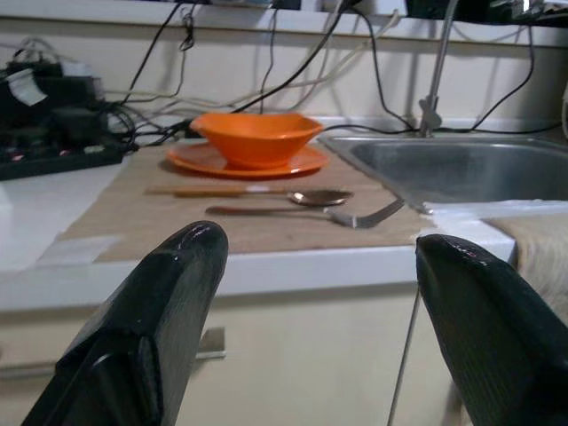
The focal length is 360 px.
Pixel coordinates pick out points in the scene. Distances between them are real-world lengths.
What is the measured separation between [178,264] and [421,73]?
88.0 centimetres

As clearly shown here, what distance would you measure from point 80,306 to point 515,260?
0.376 m

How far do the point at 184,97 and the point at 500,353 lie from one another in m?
0.769

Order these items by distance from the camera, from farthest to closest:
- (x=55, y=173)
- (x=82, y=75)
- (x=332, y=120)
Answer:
(x=332, y=120) → (x=82, y=75) → (x=55, y=173)

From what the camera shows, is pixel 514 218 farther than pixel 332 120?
No

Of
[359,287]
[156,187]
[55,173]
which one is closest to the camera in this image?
[359,287]

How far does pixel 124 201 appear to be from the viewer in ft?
1.256

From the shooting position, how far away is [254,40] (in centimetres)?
71.0

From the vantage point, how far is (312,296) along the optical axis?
0.326 meters

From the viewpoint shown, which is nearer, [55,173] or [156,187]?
[156,187]

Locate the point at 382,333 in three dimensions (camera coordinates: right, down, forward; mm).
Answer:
(97, 117, 365)

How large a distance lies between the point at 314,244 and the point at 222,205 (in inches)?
4.86

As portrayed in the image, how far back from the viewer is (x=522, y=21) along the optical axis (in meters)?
0.791

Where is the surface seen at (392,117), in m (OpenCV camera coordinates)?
(0.249, -0.241, 0.850)

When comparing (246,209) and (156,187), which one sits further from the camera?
(156,187)

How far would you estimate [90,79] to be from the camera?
632 mm

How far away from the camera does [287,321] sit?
334 mm

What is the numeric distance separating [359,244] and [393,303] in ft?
0.286

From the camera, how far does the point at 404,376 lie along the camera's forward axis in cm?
40.2

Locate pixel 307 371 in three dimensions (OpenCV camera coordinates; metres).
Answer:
(0.020, 0.157, 0.369)

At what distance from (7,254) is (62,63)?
1.569ft

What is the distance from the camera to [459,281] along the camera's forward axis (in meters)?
0.079

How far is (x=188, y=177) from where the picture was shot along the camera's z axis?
1.548 ft
